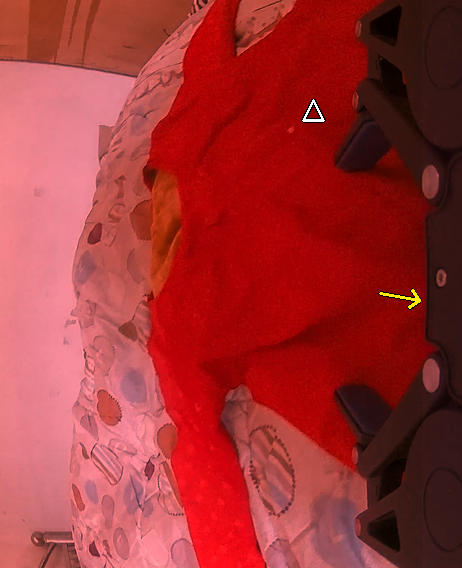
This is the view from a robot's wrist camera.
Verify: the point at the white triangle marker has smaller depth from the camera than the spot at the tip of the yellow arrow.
No.

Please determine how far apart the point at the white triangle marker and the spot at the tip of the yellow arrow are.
Approximately 4.9 inches.

